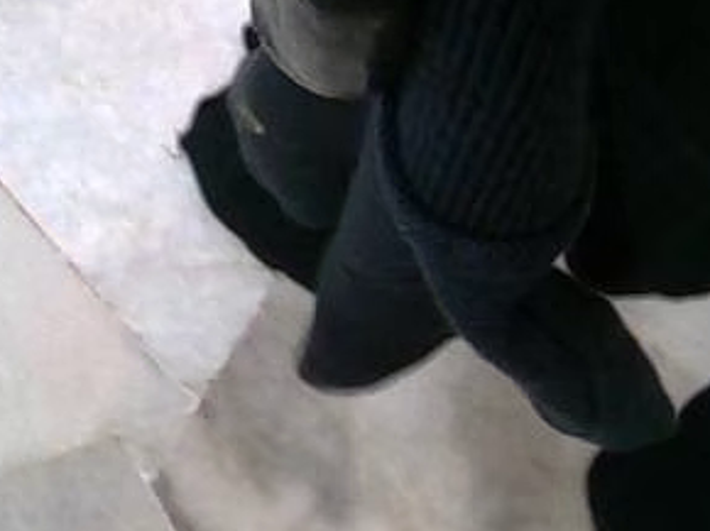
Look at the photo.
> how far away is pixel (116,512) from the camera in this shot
The z-distance from the camera to pixel (116,512) is 640 millimeters.
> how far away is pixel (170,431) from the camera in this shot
The z-distance from the camera to pixel (170,431) is 632 millimeters.
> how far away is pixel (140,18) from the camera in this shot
The z-distance from the camera to pixel (140,18) is 611 millimeters.
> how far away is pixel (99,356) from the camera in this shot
The z-distance from the camera to pixel (99,356) is 632 millimeters.
